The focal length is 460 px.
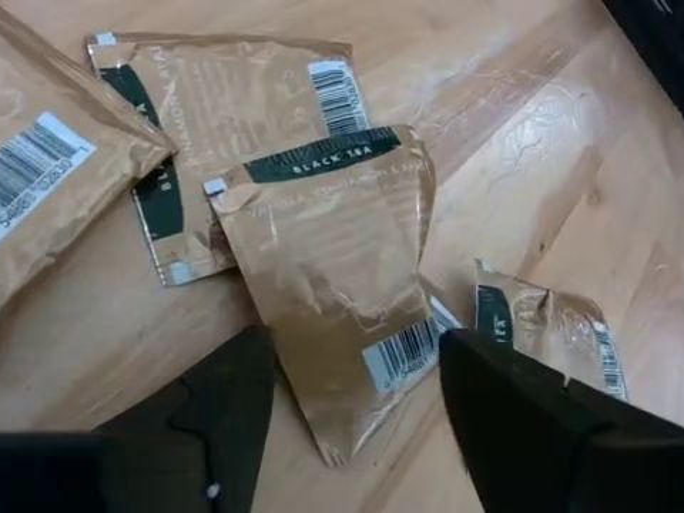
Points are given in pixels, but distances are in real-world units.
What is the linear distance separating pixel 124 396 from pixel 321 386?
0.032 metres

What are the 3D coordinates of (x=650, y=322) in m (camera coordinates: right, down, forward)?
(0.097, 0.021, 0.150)

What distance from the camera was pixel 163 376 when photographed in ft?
0.223

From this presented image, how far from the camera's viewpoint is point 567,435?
0.062 m

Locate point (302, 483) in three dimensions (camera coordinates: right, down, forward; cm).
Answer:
(-0.7, 3.8, 7.7)

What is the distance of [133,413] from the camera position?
6.1 centimetres

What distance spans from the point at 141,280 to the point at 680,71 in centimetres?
22.4

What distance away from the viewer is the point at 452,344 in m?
0.097

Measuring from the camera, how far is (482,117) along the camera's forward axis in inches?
4.69

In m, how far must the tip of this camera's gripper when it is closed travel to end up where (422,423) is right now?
0.026

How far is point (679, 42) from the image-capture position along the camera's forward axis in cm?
19.2

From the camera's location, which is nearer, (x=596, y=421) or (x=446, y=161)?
(x=596, y=421)

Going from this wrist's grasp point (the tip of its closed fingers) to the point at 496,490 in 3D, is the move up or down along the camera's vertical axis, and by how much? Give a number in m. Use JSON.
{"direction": "down", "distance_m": 0.022}

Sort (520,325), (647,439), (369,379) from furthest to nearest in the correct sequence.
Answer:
(520,325), (369,379), (647,439)

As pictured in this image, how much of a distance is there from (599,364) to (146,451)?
107 millimetres

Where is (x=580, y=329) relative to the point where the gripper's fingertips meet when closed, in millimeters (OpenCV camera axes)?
(53, -2, 2)

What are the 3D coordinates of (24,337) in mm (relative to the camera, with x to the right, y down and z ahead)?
(-43, 11, 59)

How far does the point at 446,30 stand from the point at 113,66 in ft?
0.297

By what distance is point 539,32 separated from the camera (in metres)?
0.154

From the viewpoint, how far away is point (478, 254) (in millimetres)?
108

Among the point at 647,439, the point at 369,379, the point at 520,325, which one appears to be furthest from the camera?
the point at 520,325

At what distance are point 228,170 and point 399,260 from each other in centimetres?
3.5

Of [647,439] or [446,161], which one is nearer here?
[647,439]

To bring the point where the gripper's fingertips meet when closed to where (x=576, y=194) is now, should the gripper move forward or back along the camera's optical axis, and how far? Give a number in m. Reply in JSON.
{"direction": "forward", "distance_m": 0.023}

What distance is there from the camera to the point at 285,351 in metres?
0.077

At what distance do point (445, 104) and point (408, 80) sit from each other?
0.038 ft

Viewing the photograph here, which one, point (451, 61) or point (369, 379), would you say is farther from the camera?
point (451, 61)
